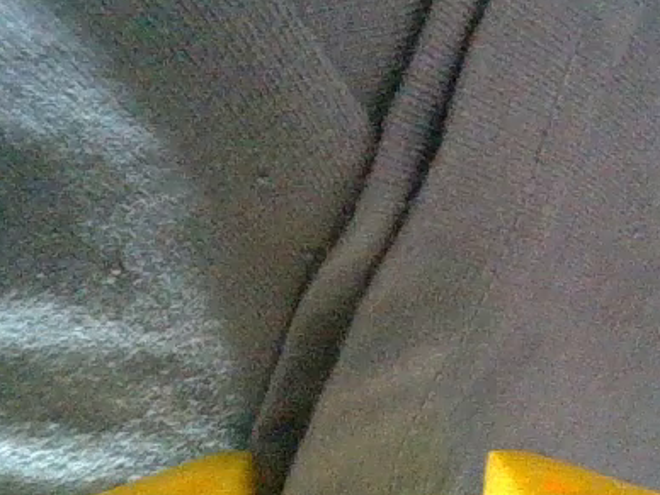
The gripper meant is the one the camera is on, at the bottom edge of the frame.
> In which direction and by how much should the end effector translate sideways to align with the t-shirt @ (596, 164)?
33 millimetres to the right to line up with the t-shirt @ (596, 164).
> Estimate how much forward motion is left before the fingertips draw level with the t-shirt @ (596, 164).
Approximately 24 millimetres.
